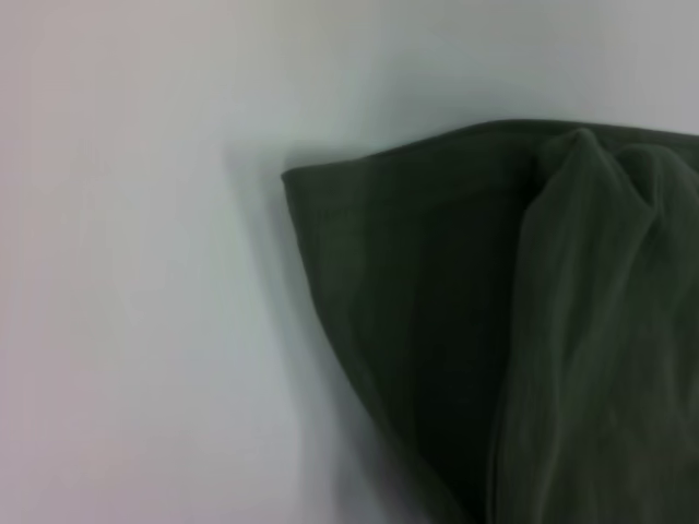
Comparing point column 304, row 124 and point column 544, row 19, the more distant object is point column 544, row 19.
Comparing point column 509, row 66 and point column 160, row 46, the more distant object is point column 509, row 66.
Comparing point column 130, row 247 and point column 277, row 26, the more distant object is point column 277, row 26.
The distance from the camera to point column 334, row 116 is 198 millimetres.
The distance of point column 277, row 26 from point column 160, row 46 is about 36 millimetres.
